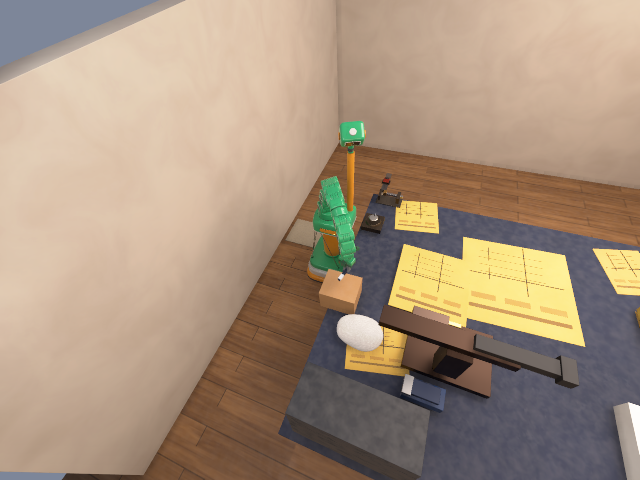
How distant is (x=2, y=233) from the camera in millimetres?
1059

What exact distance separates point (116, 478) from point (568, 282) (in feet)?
11.362

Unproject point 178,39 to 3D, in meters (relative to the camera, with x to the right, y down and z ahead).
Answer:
(-0.732, -1.038, 1.532)

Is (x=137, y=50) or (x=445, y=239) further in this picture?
(x=445, y=239)

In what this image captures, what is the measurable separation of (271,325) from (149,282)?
4.197 ft

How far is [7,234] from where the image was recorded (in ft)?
3.521

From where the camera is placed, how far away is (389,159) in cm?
420.2

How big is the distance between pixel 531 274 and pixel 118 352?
8.818ft

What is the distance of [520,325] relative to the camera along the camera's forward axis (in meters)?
1.875

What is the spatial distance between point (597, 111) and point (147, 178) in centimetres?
423.6

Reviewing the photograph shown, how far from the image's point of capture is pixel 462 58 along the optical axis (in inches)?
125.24

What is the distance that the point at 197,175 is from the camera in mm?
1896

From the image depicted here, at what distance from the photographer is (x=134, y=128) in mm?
1426

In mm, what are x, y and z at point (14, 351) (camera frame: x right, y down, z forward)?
(-1220, 445, 1183)

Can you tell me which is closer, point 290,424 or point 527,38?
point 290,424

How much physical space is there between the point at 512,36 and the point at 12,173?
12.859 feet

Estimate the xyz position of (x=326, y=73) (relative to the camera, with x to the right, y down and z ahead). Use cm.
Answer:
(7.6, -194.1, 345.1)

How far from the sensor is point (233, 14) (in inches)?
72.87

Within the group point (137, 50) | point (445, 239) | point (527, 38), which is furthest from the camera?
point (527, 38)

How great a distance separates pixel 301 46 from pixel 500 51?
2.035m

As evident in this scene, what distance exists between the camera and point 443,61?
10.712 ft

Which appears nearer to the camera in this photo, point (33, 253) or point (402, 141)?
point (33, 253)

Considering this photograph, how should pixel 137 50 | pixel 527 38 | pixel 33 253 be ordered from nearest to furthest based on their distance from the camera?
1. pixel 33 253
2. pixel 137 50
3. pixel 527 38
